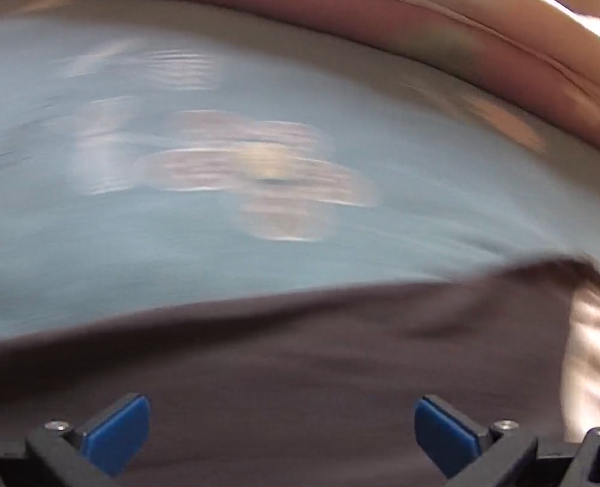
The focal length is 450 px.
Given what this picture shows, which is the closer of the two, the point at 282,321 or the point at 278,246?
the point at 282,321

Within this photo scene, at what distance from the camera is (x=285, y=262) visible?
29.6 cm

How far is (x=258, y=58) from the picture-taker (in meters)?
0.54

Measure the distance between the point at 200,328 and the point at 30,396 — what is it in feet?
0.32

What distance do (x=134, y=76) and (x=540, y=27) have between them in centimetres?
71.8

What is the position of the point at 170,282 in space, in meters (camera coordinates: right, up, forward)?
(-0.076, -0.022, 0.256)

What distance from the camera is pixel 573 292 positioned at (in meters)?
0.36

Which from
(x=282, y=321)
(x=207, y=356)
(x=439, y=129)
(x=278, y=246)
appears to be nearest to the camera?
(x=207, y=356)

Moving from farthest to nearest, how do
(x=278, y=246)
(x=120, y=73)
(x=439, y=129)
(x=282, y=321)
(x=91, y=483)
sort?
(x=439, y=129), (x=120, y=73), (x=278, y=246), (x=282, y=321), (x=91, y=483)

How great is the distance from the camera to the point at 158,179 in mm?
322

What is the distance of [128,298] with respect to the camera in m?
0.24

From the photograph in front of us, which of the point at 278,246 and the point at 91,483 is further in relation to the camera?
the point at 278,246

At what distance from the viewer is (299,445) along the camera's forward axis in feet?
0.66

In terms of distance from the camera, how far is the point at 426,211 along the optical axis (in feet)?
1.28

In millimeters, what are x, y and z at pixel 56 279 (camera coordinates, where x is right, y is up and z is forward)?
(-141, -18, 233)

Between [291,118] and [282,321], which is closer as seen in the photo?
[282,321]

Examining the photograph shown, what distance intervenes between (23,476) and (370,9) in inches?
31.06

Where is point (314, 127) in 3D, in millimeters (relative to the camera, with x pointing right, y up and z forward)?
(15, 117, 441)

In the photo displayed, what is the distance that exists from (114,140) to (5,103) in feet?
0.46

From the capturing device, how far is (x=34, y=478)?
0.244 ft

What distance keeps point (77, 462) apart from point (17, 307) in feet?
0.59

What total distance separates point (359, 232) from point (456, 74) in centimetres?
56.3

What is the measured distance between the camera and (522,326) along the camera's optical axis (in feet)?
1.01
